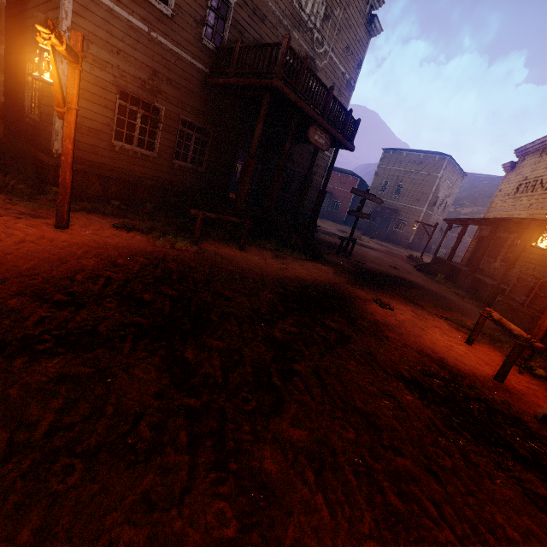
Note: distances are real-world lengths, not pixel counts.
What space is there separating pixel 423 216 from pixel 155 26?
3291 cm

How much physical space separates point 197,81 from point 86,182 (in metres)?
4.95

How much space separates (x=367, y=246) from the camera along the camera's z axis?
22172mm

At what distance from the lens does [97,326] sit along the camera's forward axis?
9.80 feet

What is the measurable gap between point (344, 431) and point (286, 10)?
14352mm

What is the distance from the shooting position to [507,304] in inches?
346

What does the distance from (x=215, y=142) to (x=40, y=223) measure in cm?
710

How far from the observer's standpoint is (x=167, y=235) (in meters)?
6.76

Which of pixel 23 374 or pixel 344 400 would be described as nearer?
pixel 23 374

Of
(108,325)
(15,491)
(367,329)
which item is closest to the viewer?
(15,491)

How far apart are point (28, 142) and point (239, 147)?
22.9 ft

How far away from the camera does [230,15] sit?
9.14m

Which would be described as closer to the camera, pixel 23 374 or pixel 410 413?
pixel 23 374

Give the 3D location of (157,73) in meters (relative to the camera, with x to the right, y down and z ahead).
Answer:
(-3.49, -6.04, 8.24)

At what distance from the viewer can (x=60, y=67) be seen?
660 centimetres

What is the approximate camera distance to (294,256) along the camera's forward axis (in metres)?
9.63

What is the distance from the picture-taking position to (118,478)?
5.61 feet

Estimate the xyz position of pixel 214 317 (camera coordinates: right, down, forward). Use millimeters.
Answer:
(-840, 631, 3922)

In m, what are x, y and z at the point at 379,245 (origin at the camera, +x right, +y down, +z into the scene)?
(10.54, -2.75, 27.09)

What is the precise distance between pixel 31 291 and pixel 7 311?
478 millimetres

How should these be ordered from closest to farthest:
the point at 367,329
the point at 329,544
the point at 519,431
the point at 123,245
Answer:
1. the point at 329,544
2. the point at 519,431
3. the point at 367,329
4. the point at 123,245

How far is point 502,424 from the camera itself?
3559 mm

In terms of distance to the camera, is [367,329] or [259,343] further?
[367,329]
